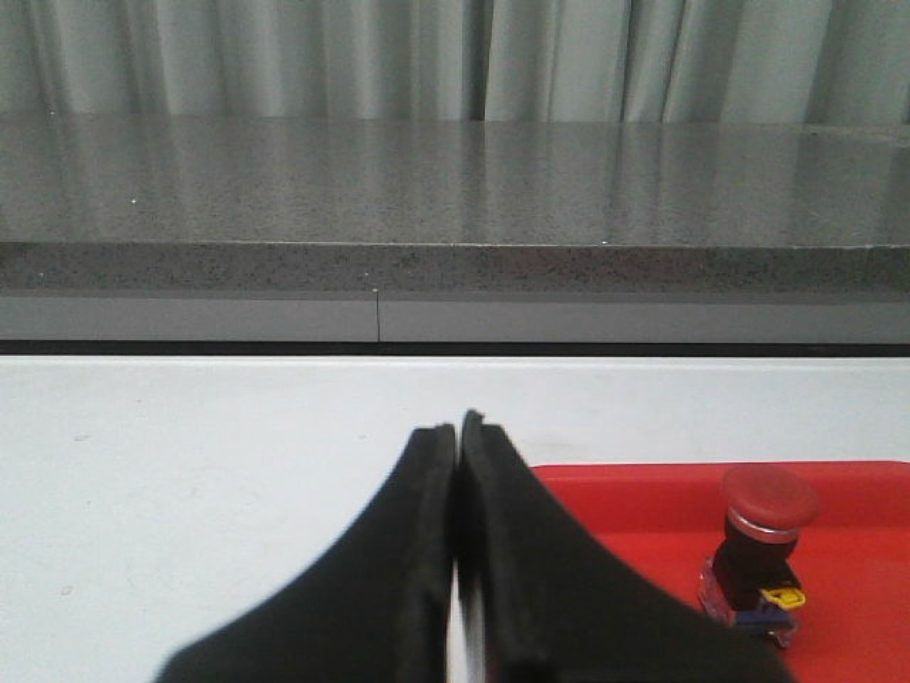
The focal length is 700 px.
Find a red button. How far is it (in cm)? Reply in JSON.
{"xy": [762, 491], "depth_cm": 29.2}
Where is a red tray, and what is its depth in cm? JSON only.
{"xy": [656, 515], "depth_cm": 37.8}
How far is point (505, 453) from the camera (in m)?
0.104
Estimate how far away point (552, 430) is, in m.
0.477
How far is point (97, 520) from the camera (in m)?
0.388
